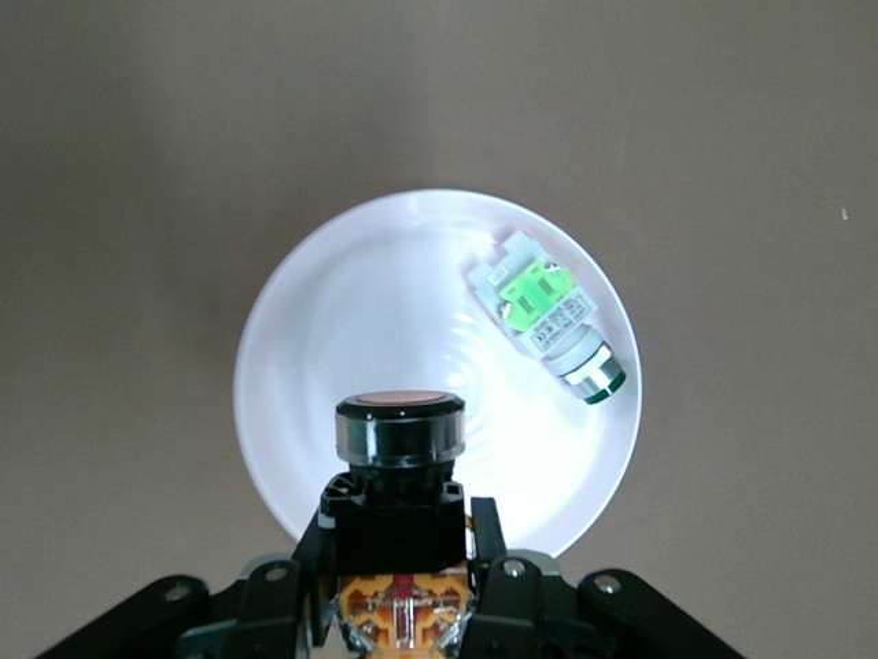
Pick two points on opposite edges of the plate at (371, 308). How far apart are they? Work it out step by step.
Real size ≈ 18.5 cm
Opposite edges: (237, 355), (641, 381)
Size in pixels = √((641 - 237)² + (381 - 355)²) = 405 px
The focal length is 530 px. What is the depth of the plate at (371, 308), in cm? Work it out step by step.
Distance = focal length × real size / size in pixels = 530 × 18.5 / 405 = 24.2 cm
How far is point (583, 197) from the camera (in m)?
0.262
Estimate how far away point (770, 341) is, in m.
0.271
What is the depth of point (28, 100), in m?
0.243
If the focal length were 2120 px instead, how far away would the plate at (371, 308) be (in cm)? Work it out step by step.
Distance = focal length × real size / size in pixels = 2120 × 18.5 / 405 = 96.8 cm
